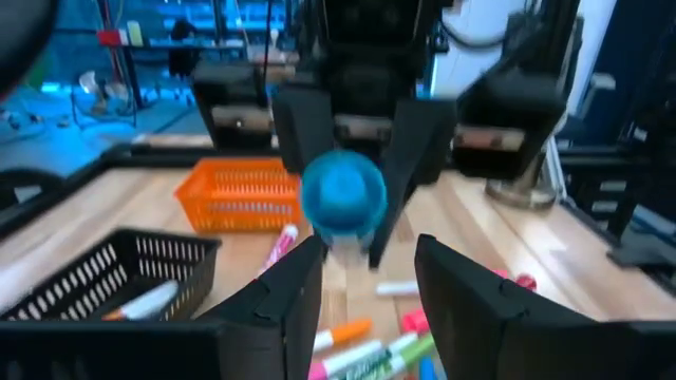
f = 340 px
Left/right offset of the black basket at 139,259 with respect to the end effector? Round it. Reply in plain English.
The left-right offset of the black basket at 139,259 with respect to the end effector is 21 cm to the left.
Which way, up or down in the wrist camera picture, should the jaws move so they point straight at the black basket at 139,259? Reply in plain English.
In the gripper's camera frame, the direction toward the black basket at 139,259 is down.
Along the viewing direction, how far away is the black basket at 139,259? Round it. Reply in plain English.
Seen from the camera, the black basket at 139,259 lies at a depth of 33 cm.
